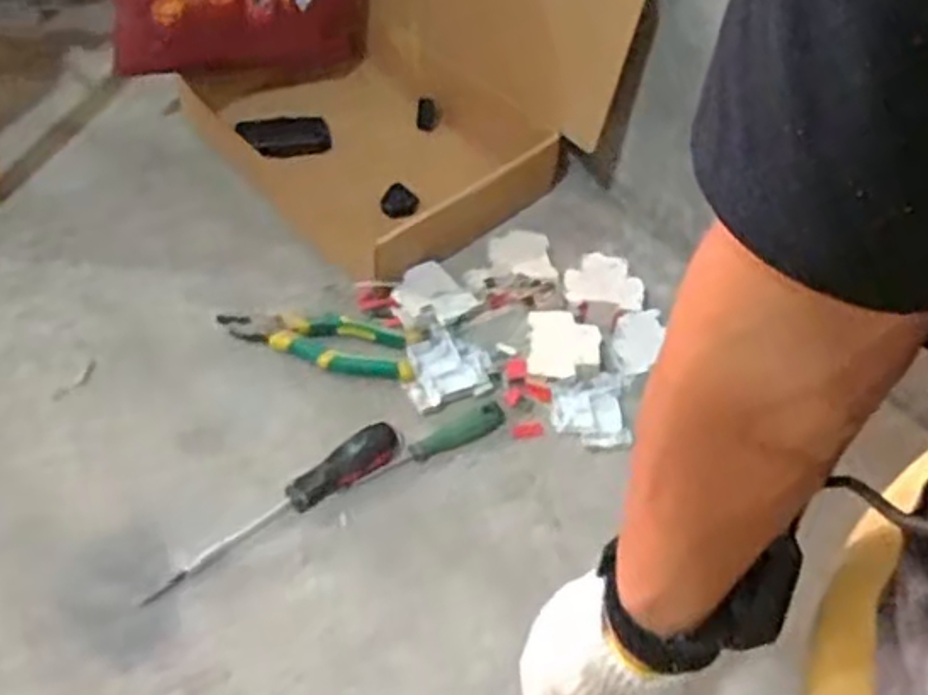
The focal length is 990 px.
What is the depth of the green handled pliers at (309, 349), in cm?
96.0
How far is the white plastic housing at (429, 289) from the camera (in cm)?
98.8
